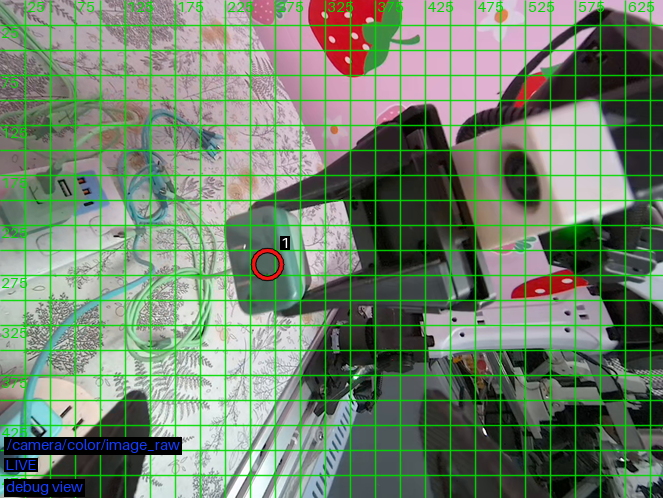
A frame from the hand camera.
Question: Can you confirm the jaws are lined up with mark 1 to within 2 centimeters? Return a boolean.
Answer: True

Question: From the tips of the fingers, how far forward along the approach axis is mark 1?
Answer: 5.6 centimeters

